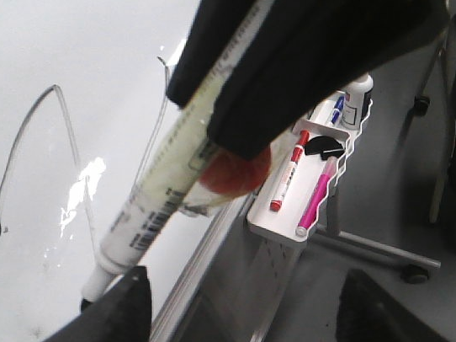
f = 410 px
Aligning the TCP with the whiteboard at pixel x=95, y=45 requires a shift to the left.
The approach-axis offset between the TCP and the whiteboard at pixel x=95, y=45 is 0.259 metres.
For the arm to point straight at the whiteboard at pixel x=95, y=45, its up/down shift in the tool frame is 0.054 metres up.
